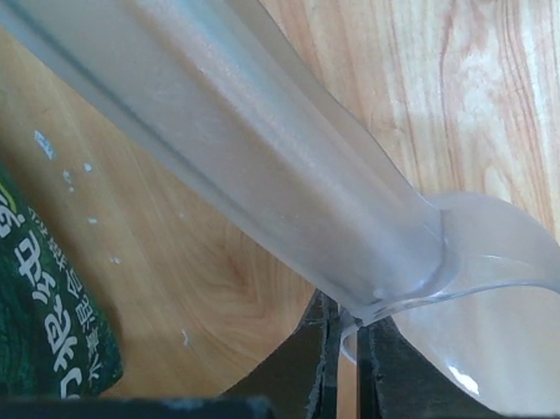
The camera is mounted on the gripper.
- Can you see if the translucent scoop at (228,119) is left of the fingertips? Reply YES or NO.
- YES
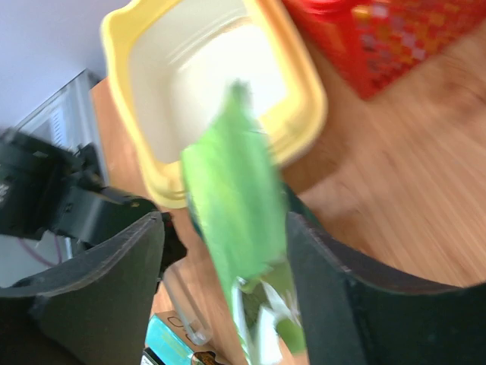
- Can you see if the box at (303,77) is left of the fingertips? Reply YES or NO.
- NO
